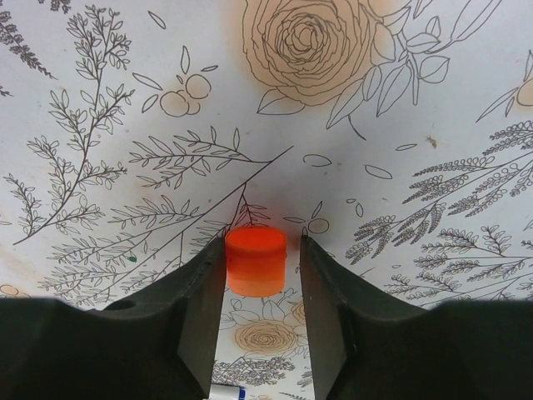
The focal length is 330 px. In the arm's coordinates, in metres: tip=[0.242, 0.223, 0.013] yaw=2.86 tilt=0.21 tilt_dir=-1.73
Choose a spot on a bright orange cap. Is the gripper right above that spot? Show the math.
Bright orange cap: pixel (256, 250)
Going straight down, the gripper lands at: (263, 245)
Error right in the picture ≈ -0.003 m
Error up in the picture ≈ 0.009 m
Picture right, in the arm's axes = (cos(yaw), sin(yaw)) = (cos(2.86), sin(2.86)) = (-0.961, 0.278)
Picture up, in the arm's axes = (-sin(yaw), cos(yaw)) = (-0.278, -0.961)
Move = error right * picture right + error up * picture up = -0.003 * (-0.961, 0.278) + 0.009 * (-0.278, -0.961) = (0.000, -0.009) m
New position = tip + move = (0.242, 0.223) + (0.000, -0.009) = (0.242, 0.214) m
Length of the move = sqrt(0.000^2 + (-0.009)^2) = 0.009 m
Lined up (within 0.02 m)? 0.009 < 0.02, so yes
